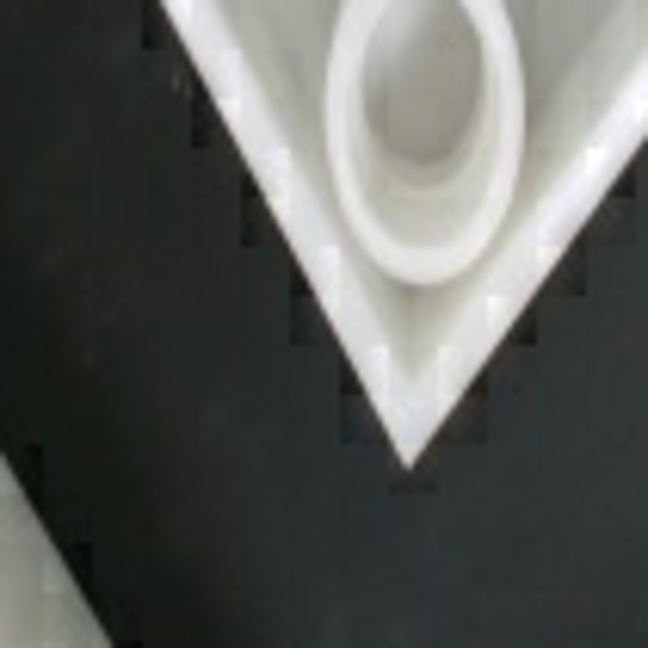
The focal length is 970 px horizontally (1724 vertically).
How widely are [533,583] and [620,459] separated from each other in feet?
0.077

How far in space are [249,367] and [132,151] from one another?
0.033 metres

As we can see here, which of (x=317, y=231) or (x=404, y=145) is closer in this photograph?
(x=317, y=231)

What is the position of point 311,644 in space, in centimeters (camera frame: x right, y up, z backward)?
(-0.2, -3.8, -21.0)

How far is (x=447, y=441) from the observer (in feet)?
0.655

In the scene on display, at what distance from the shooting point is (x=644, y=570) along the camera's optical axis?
20.2 cm

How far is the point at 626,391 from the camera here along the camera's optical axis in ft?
0.640

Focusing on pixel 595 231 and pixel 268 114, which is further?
pixel 595 231

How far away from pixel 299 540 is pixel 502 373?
0.047 meters

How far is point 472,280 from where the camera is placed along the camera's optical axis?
166 millimetres

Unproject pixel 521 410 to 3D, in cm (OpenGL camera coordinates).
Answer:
(4.0, -1.0, -19.7)

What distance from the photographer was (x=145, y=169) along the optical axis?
194 mm

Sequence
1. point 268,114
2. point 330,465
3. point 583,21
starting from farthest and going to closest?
point 330,465, point 583,21, point 268,114

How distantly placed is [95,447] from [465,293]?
0.269 feet

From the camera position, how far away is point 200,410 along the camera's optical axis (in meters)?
0.202

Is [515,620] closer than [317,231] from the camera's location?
No

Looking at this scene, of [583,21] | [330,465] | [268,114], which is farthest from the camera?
[330,465]

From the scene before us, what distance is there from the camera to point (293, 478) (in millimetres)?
204

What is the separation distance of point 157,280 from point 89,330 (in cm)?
1.5

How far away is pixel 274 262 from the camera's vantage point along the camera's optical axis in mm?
195

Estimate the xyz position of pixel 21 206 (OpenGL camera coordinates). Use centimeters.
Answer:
(-5.8, 1.3, -19.7)

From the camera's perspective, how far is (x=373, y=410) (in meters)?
0.199
